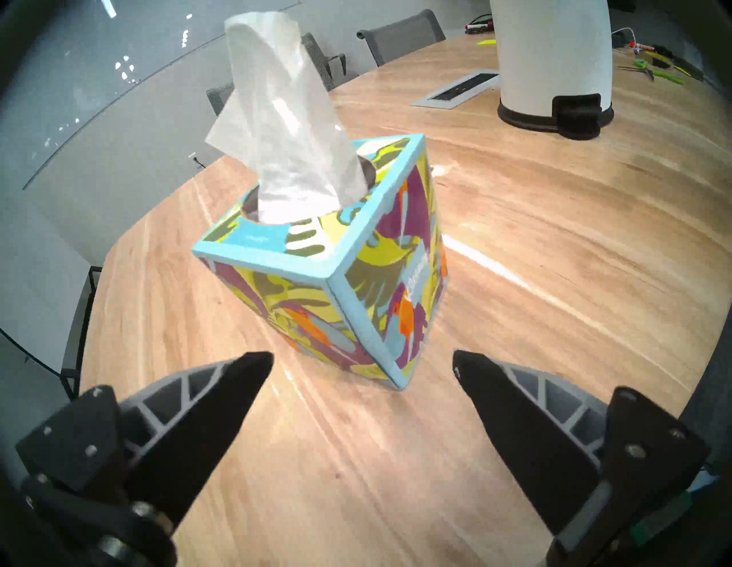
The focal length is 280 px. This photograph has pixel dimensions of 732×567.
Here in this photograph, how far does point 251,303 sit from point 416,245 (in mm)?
113

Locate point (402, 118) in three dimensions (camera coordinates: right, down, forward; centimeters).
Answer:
(7.6, -32.1, 52.3)

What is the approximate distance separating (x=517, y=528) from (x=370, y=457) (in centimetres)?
9.7

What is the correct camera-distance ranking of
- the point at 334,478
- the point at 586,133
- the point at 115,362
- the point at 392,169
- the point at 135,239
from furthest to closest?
1. the point at 135,239
2. the point at 115,362
3. the point at 586,133
4. the point at 334,478
5. the point at 392,169

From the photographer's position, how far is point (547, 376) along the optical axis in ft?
0.250

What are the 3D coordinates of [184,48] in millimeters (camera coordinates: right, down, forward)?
(-1364, -1778, 1685)

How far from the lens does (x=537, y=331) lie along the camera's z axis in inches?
7.48

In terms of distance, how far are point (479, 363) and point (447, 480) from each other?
0.108m

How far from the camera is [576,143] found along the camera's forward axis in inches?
12.24

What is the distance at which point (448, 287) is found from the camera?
239 millimetres

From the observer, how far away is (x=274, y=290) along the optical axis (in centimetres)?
13.8

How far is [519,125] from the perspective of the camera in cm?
37.0

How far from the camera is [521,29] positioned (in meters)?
0.274

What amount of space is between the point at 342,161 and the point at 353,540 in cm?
21.3

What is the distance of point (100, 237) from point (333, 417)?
2.889 meters

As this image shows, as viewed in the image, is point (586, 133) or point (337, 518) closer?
point (337, 518)

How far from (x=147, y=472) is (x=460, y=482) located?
0.163 m

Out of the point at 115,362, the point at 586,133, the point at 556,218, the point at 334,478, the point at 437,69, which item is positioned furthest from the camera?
the point at 437,69

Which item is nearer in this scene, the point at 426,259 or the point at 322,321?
the point at 322,321

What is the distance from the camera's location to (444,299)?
23.3 centimetres

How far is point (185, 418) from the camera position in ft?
0.208

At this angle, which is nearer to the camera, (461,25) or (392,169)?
(392,169)

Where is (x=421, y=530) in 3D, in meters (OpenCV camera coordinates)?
(0.033, 0.143, 0.138)
